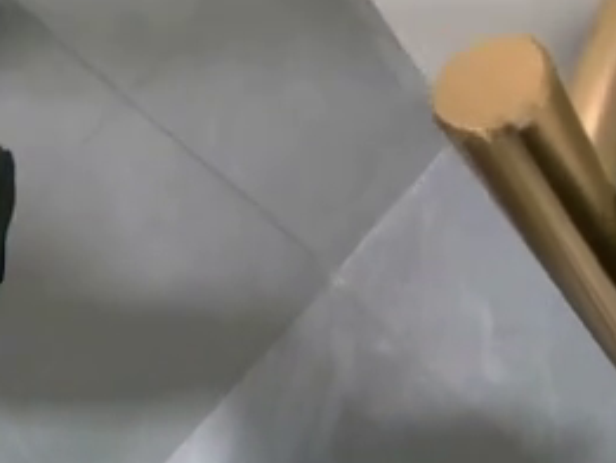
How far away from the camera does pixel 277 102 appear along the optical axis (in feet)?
2.197

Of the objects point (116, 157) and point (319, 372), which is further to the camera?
point (319, 372)

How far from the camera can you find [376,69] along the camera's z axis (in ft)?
2.293

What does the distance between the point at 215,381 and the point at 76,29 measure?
46.2cm

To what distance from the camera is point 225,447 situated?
0.945 m

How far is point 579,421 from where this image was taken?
0.732m

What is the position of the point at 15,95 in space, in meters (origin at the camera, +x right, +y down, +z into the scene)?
(-0.217, -0.100, 0.550)

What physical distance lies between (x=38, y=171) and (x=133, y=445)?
401 millimetres

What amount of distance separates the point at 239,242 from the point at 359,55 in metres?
0.215

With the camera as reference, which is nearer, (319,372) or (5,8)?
(5,8)

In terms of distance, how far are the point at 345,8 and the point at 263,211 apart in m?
0.211

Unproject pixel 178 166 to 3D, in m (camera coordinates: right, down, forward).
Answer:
(-0.114, -0.057, 0.663)

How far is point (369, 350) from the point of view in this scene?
0.877m

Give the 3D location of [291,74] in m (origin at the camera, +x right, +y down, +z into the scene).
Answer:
(-0.015, -0.136, 0.658)

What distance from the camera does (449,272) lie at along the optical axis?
0.860 m

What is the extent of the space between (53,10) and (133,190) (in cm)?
18.1

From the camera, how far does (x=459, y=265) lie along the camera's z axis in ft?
2.809

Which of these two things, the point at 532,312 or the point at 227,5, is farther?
the point at 532,312

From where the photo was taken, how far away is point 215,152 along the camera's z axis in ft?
2.203

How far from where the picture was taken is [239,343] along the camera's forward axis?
2.797 feet
